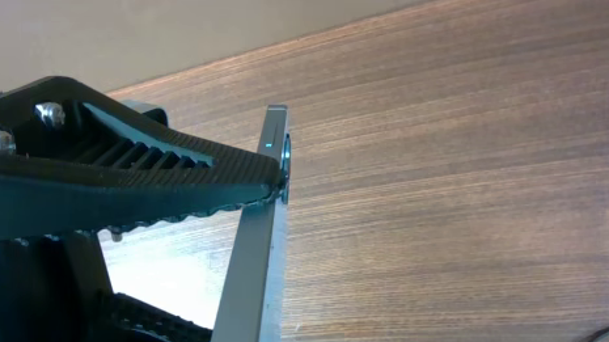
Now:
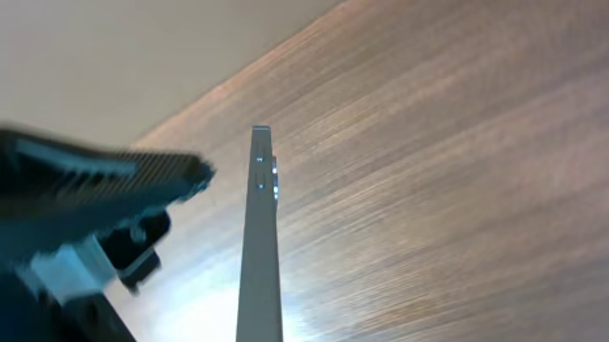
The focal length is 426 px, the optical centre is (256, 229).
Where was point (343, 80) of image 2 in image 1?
[355, 91]
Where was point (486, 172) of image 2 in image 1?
[462, 218]
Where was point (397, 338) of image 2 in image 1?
out of view
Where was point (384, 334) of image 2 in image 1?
out of view
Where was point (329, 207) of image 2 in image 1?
[308, 209]
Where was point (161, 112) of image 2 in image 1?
[166, 65]
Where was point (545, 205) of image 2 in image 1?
[506, 263]
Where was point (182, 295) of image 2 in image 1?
[138, 253]
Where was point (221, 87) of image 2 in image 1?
[234, 59]
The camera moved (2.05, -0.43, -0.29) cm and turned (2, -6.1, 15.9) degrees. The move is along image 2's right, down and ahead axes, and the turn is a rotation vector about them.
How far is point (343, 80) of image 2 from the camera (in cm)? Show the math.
In image 1: (355, 91)
Lens distortion: small
Corrected for the turn = (355, 91) rotated by (-2, 6.1, -15.9) degrees = (361, 75)
Shift in x = 361 - 343 = 18 px
Pixels from centre = 361 - 256 = 105 px
Depth = (focal length * move right - pixels from centre * move ahead) / shift = (426 * 2.05 - 105 * (-0.29)) / 18 = (873.3 - (-30.45)) / 18 = 903.75 / 18 = 50.2 cm
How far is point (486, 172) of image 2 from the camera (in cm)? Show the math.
In image 1: (462, 218)
Lens distortion: small
Corrected for the turn = (462, 218) rotated by (-2, 6.1, -15.9) degrees = (510, 167)
Shift in x = 510 - 486 = 24 px
Pixels from centre = 510 - 256 = 254 px
Depth = (focal length * move right - pixels from centre * move ahead) / shift = (426 * 2.05 - 254 * (-0.29)) / 24 = (873.3 - (-73.66)) / 24 = 946.96 / 24 = 39.5 cm
